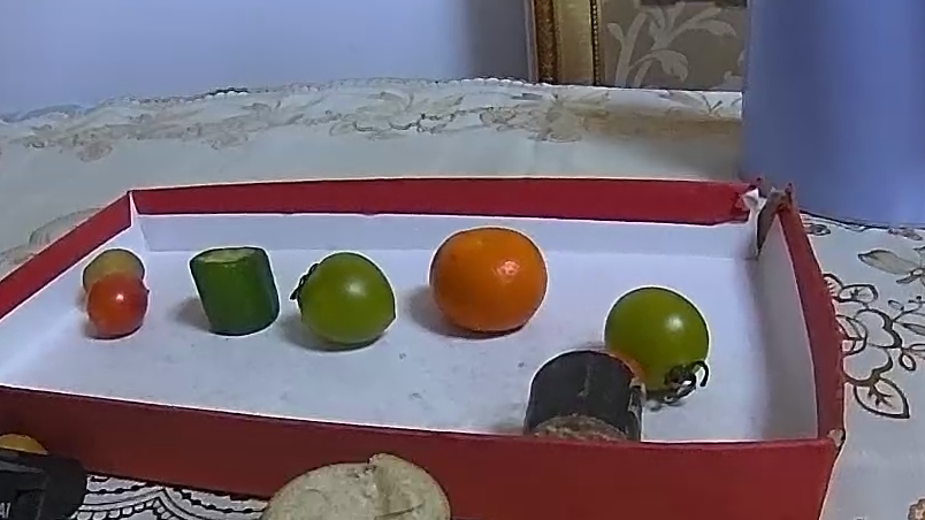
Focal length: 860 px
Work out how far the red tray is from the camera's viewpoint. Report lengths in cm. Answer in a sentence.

Along the camera's viewing axis, the red tray is 30.7 centimetres out.

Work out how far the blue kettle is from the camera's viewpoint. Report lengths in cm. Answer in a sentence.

Along the camera's viewing axis, the blue kettle is 34.7 centimetres out.

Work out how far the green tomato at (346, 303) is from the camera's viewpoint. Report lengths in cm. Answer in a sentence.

Along the camera's viewing axis, the green tomato at (346, 303) is 31.2 centimetres out.

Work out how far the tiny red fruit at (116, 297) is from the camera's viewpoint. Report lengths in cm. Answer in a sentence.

Along the camera's viewing axis, the tiny red fruit at (116, 297) is 35.0 centimetres out.

